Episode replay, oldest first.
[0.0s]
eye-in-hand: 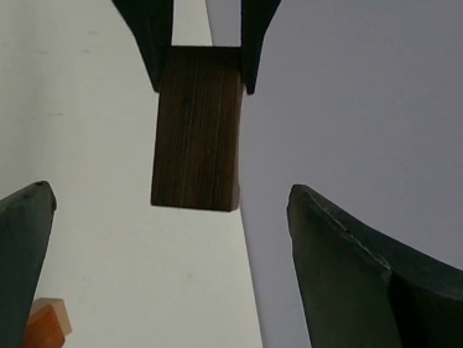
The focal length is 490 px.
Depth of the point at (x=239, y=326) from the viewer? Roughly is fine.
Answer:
69 cm
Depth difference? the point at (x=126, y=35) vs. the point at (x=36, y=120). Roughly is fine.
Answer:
12 cm
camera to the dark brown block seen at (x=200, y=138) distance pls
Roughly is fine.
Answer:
18 cm
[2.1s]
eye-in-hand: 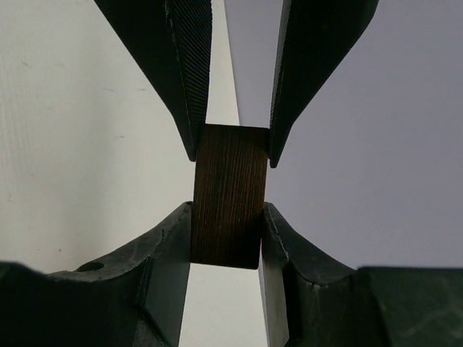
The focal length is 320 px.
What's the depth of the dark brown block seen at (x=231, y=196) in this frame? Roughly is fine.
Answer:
13 cm
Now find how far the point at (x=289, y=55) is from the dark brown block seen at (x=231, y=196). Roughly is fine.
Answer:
6 cm
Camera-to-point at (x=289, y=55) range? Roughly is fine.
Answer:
9 cm
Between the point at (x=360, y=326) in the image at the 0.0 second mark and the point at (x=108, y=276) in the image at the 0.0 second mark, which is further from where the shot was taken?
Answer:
The point at (x=108, y=276) in the image at the 0.0 second mark
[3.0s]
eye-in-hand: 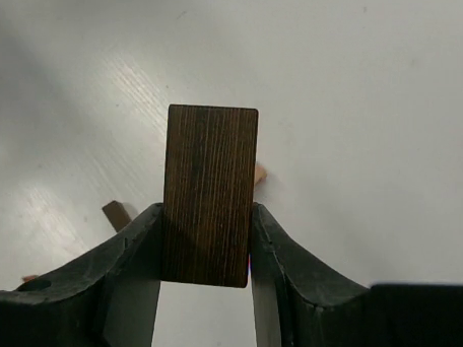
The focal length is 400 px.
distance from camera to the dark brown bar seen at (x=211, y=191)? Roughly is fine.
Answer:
13 cm
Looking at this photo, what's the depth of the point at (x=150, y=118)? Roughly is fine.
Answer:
41 cm
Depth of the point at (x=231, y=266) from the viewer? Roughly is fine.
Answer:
13 cm
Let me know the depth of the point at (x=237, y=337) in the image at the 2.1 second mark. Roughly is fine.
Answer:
62 cm
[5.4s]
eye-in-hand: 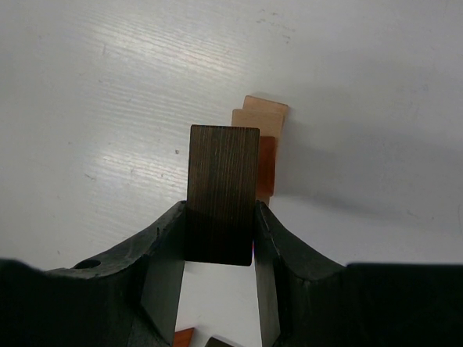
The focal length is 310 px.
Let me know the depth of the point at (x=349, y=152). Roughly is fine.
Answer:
22 cm
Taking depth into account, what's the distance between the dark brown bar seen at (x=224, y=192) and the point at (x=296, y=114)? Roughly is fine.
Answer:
11 cm
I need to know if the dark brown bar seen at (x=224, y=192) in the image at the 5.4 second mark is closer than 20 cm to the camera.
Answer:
Yes
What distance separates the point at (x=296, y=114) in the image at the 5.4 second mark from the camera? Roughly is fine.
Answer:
22 cm
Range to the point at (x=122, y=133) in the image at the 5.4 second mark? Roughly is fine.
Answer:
24 cm
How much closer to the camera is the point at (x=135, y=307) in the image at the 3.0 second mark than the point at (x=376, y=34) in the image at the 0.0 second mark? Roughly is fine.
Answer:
53 cm
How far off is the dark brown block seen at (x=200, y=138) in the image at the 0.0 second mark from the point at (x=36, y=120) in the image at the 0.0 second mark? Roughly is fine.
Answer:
32 cm
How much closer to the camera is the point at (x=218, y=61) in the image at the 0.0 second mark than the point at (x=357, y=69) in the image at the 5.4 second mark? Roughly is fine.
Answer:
3 cm
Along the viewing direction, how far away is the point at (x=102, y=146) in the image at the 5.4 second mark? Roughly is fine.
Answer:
24 cm
